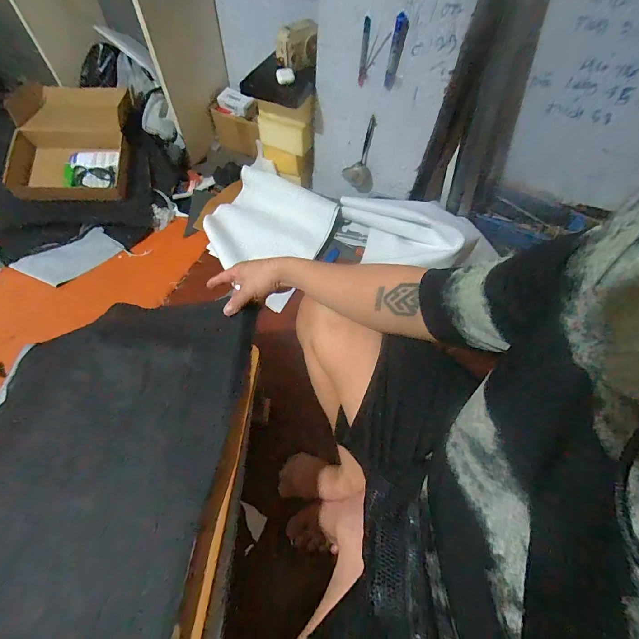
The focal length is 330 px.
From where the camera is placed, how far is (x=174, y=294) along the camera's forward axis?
906mm

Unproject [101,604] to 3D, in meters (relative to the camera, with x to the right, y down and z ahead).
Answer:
(-0.246, 0.319, 0.371)

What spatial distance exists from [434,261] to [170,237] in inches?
30.20

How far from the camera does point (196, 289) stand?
3.020ft

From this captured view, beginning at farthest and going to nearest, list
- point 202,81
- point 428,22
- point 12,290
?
point 202,81, point 12,290, point 428,22

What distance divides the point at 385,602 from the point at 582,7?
1286 millimetres

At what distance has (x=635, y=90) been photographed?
867 millimetres

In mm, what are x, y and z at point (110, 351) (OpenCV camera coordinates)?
(-335, 50, 519)

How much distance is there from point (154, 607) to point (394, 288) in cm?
46.7

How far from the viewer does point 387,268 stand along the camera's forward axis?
1.465 feet

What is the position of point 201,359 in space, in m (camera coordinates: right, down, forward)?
(-0.196, 0.066, 0.543)

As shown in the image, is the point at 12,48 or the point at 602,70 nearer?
the point at 602,70

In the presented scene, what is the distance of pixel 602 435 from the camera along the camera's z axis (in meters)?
0.230

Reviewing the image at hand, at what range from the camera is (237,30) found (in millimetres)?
953

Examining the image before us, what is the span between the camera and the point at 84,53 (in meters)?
1.041

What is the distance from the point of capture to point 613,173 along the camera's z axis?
100.8 cm

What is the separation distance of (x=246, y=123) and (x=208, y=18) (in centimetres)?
28.7

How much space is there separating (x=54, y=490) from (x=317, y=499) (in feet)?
1.387

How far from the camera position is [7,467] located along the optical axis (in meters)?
0.417

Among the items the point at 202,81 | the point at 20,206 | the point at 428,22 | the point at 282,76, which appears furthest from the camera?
the point at 202,81

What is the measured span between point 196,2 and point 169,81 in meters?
0.218

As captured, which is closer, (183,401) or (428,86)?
(183,401)

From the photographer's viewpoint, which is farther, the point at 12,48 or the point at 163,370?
the point at 12,48
